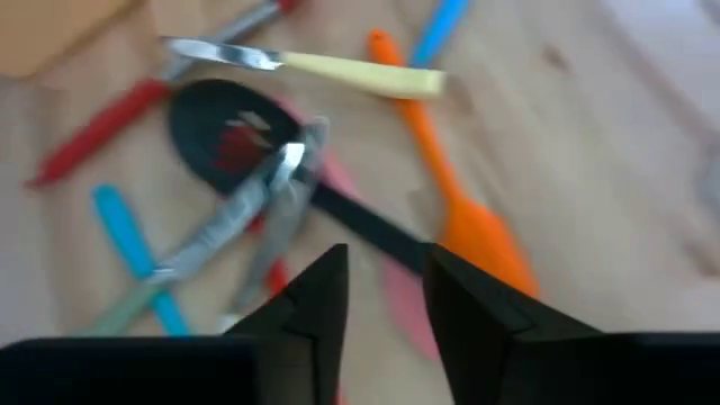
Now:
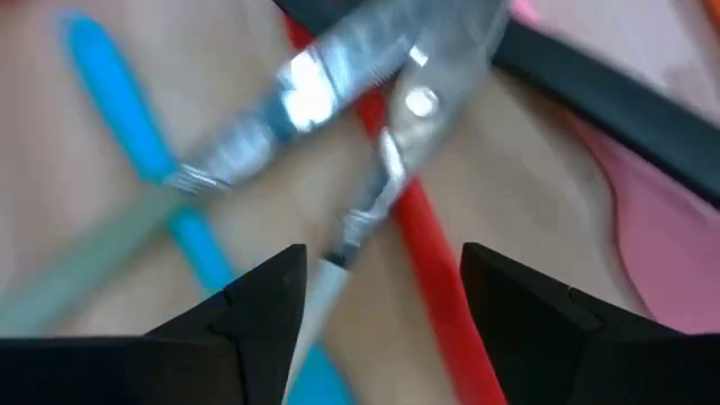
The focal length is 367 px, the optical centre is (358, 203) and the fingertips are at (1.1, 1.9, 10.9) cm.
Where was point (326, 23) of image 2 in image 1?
[235, 182]
